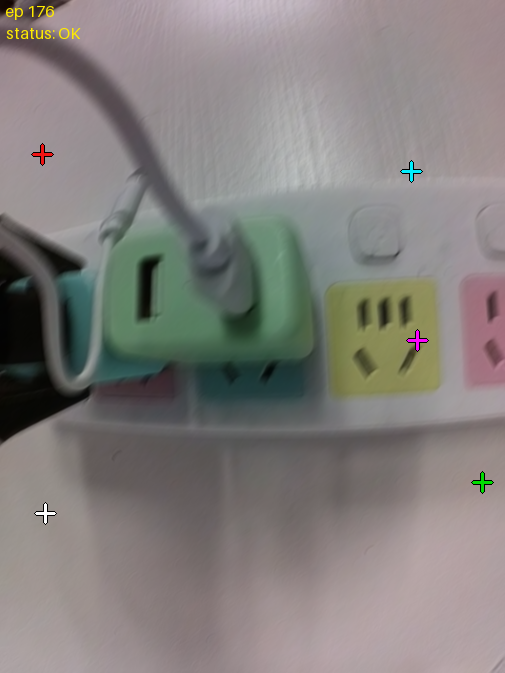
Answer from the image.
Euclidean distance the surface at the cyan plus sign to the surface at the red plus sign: 20 cm.
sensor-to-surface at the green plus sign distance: 12 cm.
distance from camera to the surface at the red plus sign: 17 cm.
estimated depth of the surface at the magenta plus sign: 10 cm.
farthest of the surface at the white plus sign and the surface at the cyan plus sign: The surface at the white plus sign.
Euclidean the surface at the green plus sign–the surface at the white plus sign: 23 cm.
